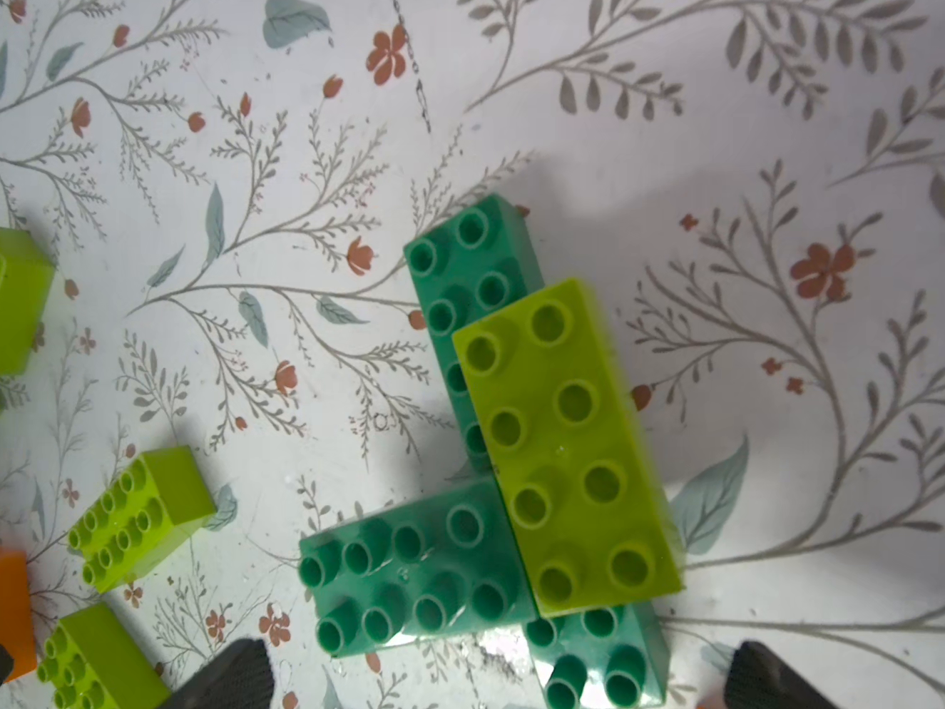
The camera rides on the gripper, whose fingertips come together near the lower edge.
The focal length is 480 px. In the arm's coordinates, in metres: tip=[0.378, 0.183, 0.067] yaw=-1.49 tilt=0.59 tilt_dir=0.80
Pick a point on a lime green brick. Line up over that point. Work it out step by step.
Lime green brick: pixel (598, 537)
Spot straight below the gripper: (528, 638)
Offset right in the picture ≈ 0.016 m
Offset up in the picture ≈ 0.024 m
Picture right, in the arm's axes = (cos(yaw), sin(yaw)) = (cos(-1.49), sin(-1.49)) = (0.081, -0.997)
Picture up, in the arm's axes = (-sin(yaw), cos(yaw)) = (0.997, 0.081)
Move = offset right × picture right + offset up × picture up = 0.016 × (0.081, -0.997) + 0.024 × (0.997, 0.081) = (0.025, -0.014) m
New position = tip + move = (0.378, 0.183) + (0.025, -0.014) = (0.403, 0.169) m
Distance to move = √(0.025² + (-0.014)²) = 0.029 m
Lined up to begin with (within 0.02 m)? 0.029 ≥ 0.02, so no
